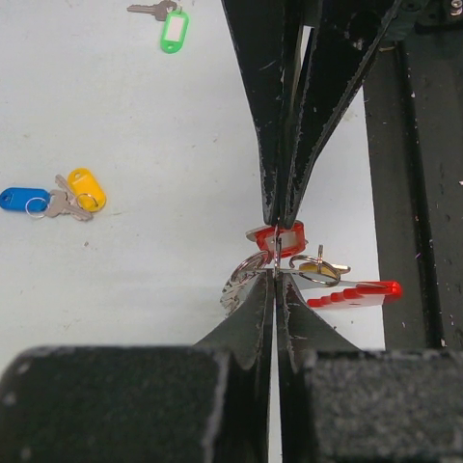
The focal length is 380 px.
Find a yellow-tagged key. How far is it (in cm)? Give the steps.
Location: (90, 195)
Endpoints: (76, 195), (97, 184)
Span in the image = √((97 − 76)² + (195 − 184)²) = 24 px
Physical span ≈ 2.1 cm
Distance from the camera = focal length × physical span ÷ span in the image = 380 × 2.1 ÷ 24 = 33.2 cm
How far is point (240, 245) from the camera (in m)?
0.312
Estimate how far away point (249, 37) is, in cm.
9.9
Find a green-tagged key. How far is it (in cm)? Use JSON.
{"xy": [174, 33], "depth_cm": 37.2}
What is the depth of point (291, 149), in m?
0.123
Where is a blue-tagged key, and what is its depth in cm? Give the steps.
Location: (23, 200)
Endpoints: (23, 211), (24, 188)
Span in the image = √((24 − 23)² + (211 − 188)²) = 23 px
Physical span ≈ 2.1 cm
Distance from the camera = focal length × physical span ÷ span in the image = 380 × 2.1 ÷ 23 = 34.7 cm
